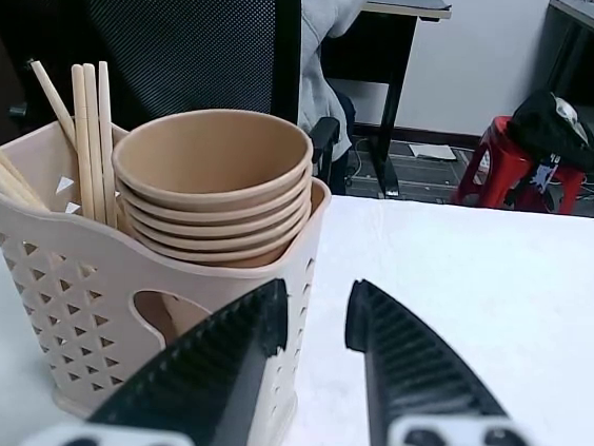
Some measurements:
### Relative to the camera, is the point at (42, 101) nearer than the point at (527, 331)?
No

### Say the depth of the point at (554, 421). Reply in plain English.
The point at (554, 421) lies at roughly 315 mm from the camera.

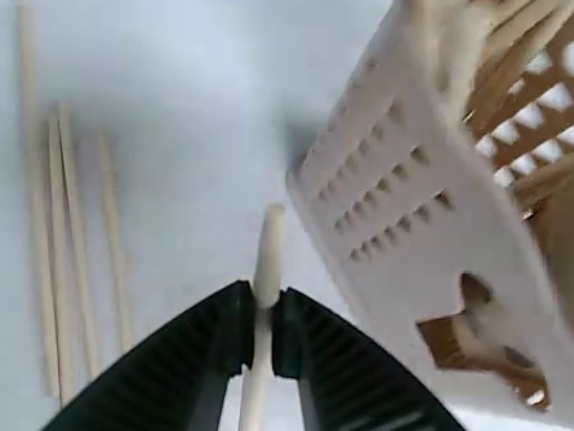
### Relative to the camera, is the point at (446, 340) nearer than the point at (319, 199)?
Yes

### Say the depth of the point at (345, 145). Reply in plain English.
The point at (345, 145) lies at roughly 234 mm from the camera.

